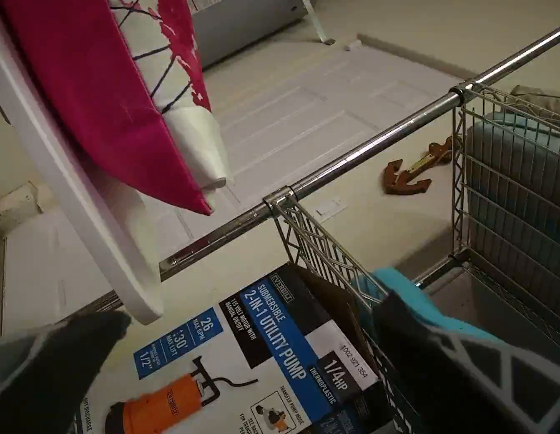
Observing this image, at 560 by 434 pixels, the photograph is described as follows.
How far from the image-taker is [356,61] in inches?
76.65

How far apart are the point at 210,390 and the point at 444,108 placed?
0.53 m

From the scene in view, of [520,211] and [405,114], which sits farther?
[405,114]

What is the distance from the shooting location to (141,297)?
332mm

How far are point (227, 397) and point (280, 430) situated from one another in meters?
0.07

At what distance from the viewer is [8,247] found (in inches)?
63.94

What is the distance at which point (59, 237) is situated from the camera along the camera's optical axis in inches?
62.16

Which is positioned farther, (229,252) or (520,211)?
(229,252)

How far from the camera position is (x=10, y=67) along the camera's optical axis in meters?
0.27

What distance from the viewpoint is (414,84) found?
1.66 m

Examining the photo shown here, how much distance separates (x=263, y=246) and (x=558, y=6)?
1.84m

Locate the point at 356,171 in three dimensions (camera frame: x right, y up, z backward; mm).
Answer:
(251, 150, -1332)

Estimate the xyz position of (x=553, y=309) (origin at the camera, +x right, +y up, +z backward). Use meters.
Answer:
(0.515, -0.174, -0.733)

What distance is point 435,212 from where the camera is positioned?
1.13 m

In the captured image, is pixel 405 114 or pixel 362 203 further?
pixel 405 114

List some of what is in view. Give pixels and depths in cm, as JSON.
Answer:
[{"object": "utility pump box", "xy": [227, 406], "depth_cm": 41.8}]

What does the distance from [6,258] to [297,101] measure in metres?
1.45

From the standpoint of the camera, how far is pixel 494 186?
0.72 metres
